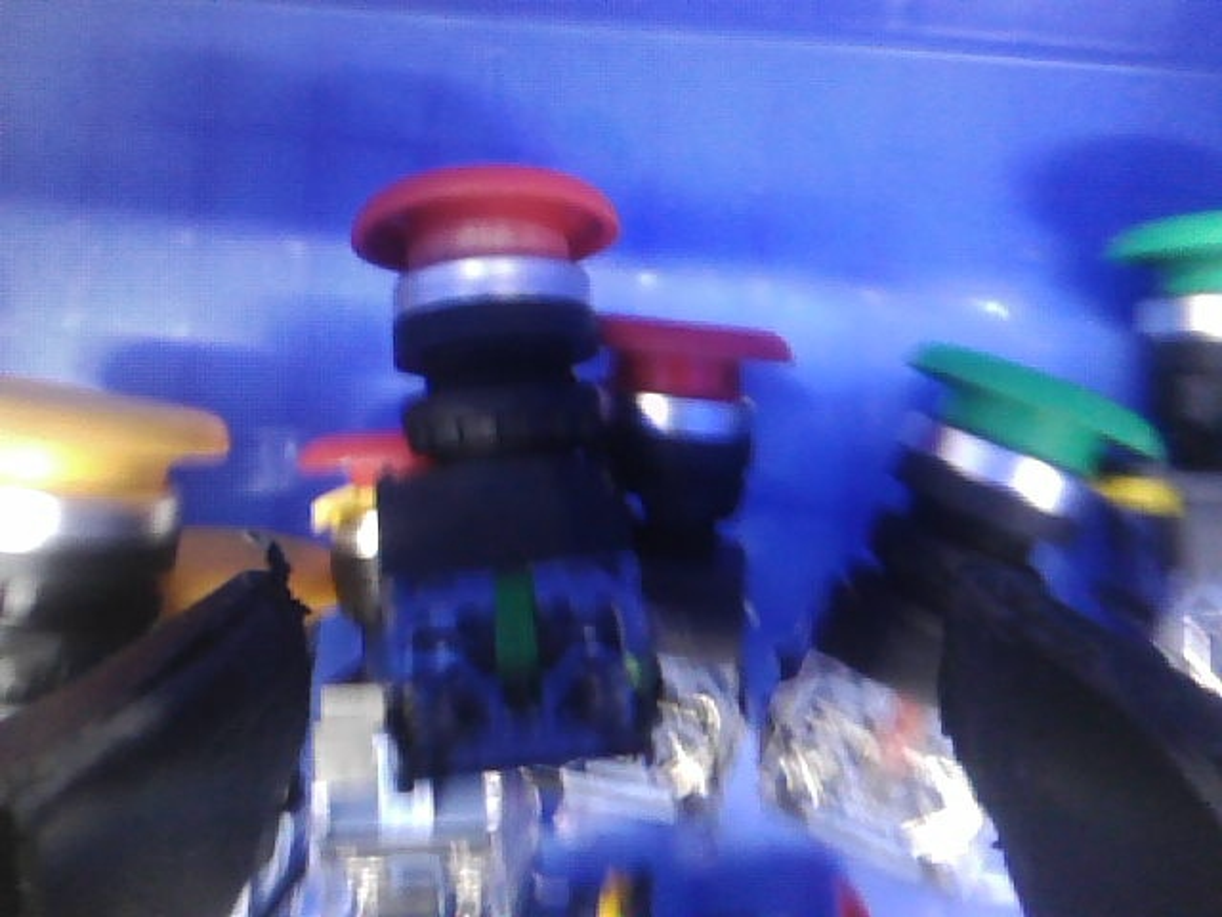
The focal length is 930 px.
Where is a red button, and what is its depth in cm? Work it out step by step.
Pixel: (443, 214)
Edge pixels: (356, 223), (613, 206)
Apparent size = √((613 - 356)² + (223 - 206)²) = 258 px
Real size ≈ 3.6 cm
Distance = focal length · real size / apparent size = 930 · 3.6 / 258 = 13.0 cm
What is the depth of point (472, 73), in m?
0.173
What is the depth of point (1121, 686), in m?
0.078
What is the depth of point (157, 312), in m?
0.175
